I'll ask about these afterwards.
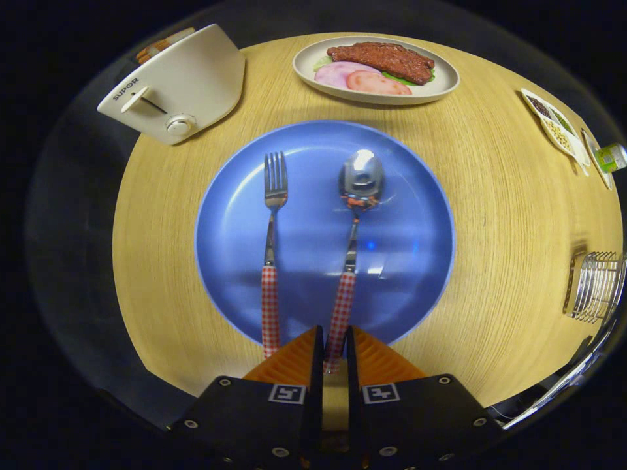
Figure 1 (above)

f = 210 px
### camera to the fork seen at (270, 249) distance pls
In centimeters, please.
17.5 cm from the camera.

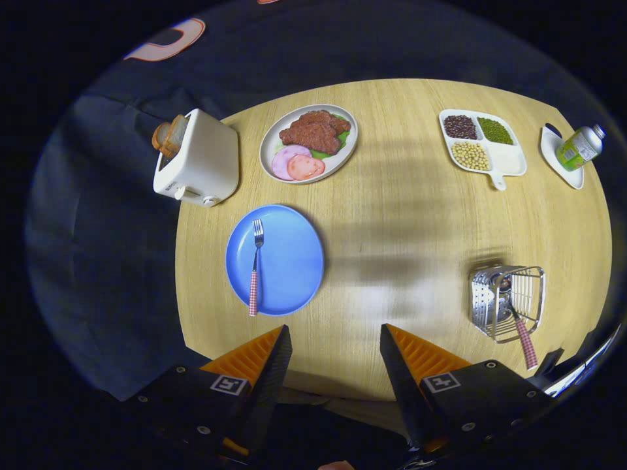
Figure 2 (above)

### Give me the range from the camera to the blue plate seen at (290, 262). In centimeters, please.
The depth is 36.2 cm.

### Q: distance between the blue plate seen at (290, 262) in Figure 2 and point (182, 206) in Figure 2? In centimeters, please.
Best guess: 41.9 cm.

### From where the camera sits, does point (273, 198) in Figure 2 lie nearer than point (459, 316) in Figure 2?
nope

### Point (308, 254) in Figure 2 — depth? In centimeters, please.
34.7 cm or so.

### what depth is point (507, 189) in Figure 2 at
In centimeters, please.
Roughly 23.2 cm.

